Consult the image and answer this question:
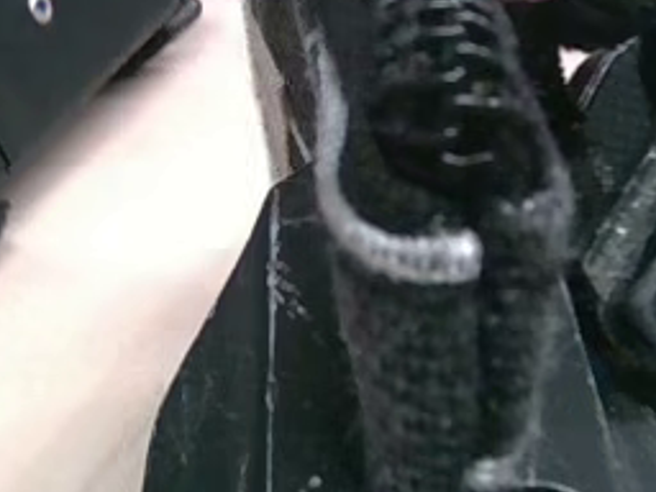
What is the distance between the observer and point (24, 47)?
0.437 metres

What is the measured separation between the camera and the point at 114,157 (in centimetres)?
50.2

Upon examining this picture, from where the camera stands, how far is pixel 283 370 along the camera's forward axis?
66 mm

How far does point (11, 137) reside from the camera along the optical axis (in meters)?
0.429

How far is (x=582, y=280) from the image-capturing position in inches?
2.73

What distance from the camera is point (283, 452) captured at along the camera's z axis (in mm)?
63

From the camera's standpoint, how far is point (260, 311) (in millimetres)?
69
